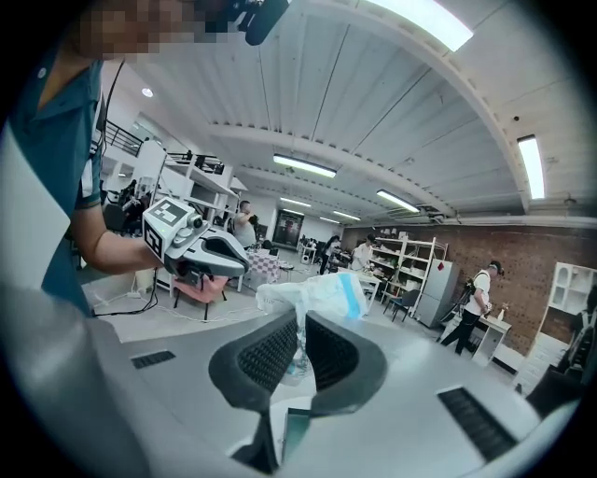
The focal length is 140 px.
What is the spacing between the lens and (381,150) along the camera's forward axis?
1834 millimetres

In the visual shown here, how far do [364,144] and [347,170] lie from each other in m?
0.844

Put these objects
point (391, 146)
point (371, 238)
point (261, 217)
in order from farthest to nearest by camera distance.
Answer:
point (261, 217) → point (371, 238) → point (391, 146)

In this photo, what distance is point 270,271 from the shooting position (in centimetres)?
231.4

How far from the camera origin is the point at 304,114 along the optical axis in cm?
152.4

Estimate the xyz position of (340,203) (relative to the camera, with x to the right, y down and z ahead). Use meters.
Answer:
(1.235, -1.165, 4.653)

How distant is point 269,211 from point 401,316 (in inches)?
199.64

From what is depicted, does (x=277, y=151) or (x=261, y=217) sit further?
(x=261, y=217)

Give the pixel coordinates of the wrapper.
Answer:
(313, 293)

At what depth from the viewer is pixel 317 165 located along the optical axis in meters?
2.299

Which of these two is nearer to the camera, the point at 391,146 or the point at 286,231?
the point at 391,146

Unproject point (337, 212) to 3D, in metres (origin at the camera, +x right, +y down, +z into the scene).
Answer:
(1.180, -0.910, 4.859)

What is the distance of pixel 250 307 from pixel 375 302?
3011 millimetres

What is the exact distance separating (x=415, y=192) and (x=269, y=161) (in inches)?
130.27

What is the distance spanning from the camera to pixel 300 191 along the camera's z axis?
4.561 metres

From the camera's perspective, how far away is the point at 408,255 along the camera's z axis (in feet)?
10.784

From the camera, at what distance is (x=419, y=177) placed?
2.071m

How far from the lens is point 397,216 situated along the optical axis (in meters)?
3.769
